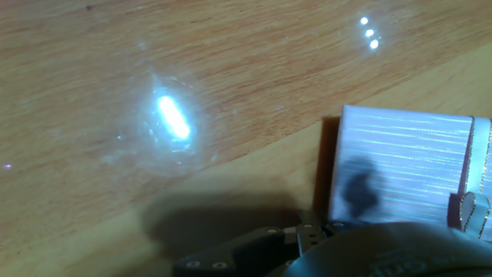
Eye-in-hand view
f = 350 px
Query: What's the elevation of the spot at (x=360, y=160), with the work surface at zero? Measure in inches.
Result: 2.0 inches
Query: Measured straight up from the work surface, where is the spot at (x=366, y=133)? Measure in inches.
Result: 2.1 inches
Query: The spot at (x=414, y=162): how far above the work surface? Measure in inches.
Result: 2.5 inches
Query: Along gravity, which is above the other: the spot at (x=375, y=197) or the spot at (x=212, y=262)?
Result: the spot at (x=212, y=262)
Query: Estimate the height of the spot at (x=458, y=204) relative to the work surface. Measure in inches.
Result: 3.0 inches
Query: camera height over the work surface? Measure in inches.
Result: 8.9 inches
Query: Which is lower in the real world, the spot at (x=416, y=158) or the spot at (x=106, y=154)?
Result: the spot at (x=106, y=154)
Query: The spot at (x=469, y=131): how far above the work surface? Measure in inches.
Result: 3.0 inches
